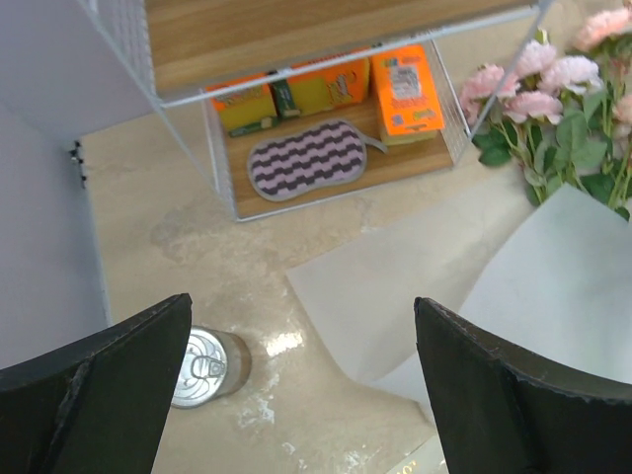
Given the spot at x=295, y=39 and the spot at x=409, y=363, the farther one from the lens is the spot at x=409, y=363.
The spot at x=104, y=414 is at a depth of nine centimetres.
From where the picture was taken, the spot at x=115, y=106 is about fifty-three centimetres away.
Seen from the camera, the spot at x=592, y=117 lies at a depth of forty-nine centimetres.
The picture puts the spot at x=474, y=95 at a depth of forty-nine centimetres.
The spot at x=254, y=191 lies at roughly fifty centimetres from the camera.
